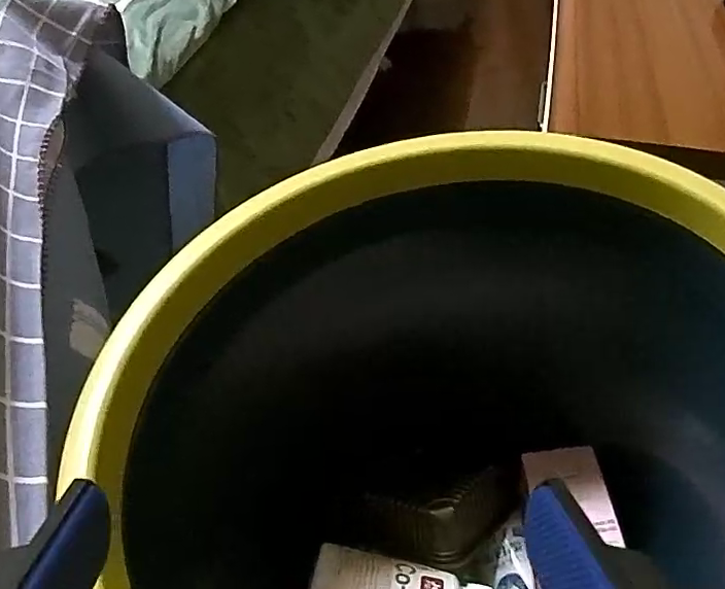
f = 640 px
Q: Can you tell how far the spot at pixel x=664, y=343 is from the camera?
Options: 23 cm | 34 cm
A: 23 cm
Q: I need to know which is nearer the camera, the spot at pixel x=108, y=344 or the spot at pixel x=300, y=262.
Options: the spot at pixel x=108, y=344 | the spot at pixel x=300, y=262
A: the spot at pixel x=108, y=344
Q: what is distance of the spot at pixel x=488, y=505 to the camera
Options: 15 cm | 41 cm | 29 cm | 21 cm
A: 29 cm
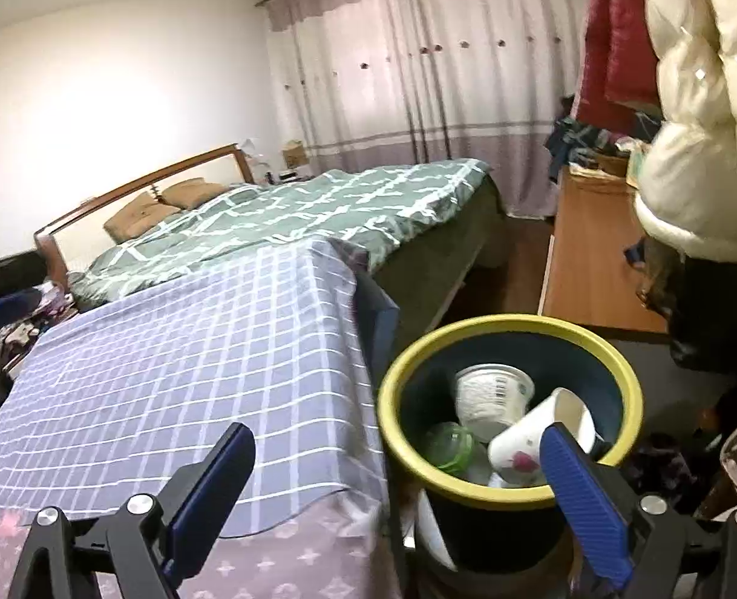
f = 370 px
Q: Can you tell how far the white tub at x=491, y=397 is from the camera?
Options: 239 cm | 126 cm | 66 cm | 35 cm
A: 35 cm
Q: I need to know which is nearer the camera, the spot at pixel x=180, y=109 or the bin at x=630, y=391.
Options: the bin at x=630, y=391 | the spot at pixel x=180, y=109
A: the bin at x=630, y=391
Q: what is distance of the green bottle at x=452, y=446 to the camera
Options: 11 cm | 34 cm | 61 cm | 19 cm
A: 34 cm
